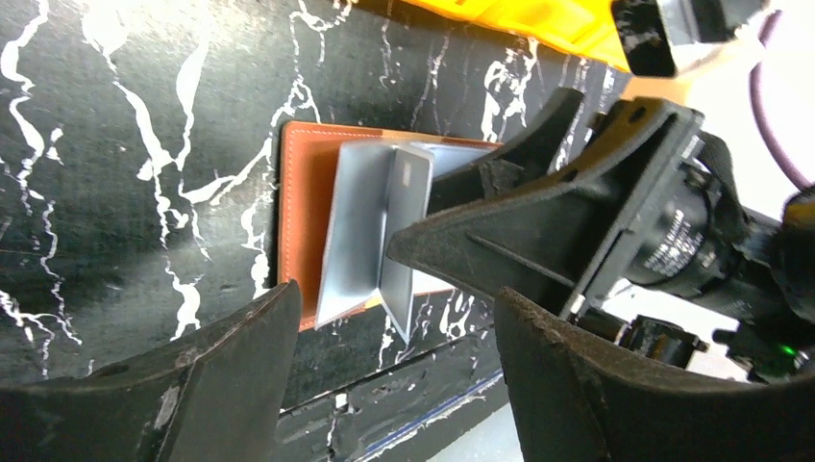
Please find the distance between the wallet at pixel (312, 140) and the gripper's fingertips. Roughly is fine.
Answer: The wallet at pixel (312, 140) sits 0.08 m from the gripper's fingertips.
